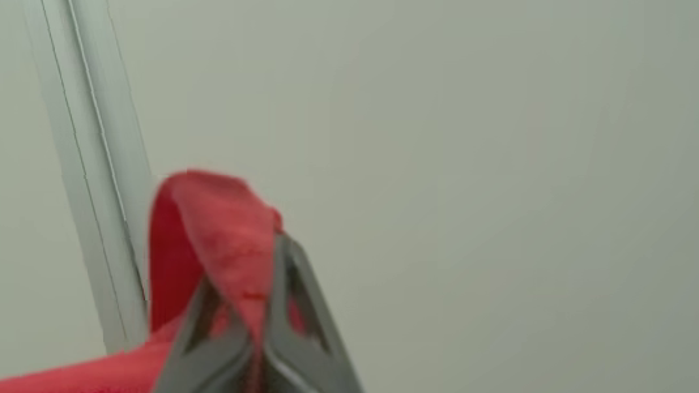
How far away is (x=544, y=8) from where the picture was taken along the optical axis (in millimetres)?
530

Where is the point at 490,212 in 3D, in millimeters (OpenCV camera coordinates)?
(108, 12, 518)

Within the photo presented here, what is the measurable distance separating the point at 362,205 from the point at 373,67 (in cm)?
11.3

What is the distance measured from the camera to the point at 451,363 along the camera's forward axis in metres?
0.506

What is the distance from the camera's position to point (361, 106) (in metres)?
0.529

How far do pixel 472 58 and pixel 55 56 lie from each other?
1.175ft

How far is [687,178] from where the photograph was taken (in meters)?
0.515

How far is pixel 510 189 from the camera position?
0.519 m

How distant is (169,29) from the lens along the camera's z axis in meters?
0.544

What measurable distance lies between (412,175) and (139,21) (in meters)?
0.269

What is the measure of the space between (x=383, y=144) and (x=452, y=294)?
0.428 ft

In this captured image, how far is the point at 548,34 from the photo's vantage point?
52.8 cm

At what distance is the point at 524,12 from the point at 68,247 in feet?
1.393

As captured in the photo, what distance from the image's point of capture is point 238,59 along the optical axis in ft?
1.766

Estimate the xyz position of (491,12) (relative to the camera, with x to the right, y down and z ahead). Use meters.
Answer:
(0.110, -0.146, 0.532)

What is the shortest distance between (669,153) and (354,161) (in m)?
0.237

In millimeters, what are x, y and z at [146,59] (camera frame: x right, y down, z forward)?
(-175, -119, 542)

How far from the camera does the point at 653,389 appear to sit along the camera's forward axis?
50.2cm
